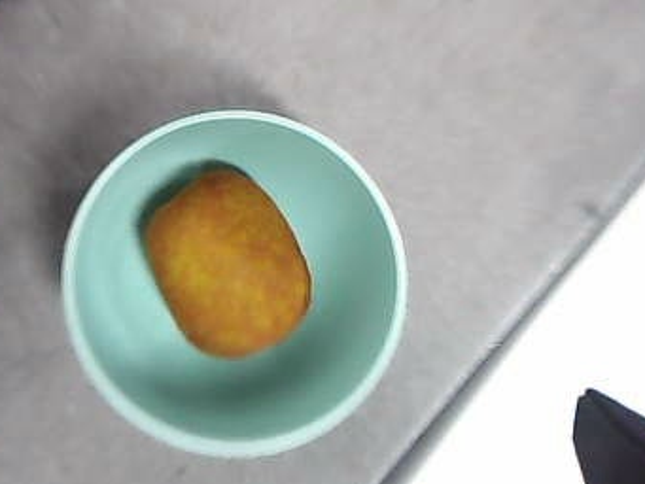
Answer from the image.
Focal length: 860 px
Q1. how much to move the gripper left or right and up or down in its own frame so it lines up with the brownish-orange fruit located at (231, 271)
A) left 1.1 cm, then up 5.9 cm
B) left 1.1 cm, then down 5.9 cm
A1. B) left 1.1 cm, then down 5.9 cm

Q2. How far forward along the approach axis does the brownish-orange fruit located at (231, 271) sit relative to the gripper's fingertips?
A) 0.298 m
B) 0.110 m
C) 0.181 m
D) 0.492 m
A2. C) 0.181 m

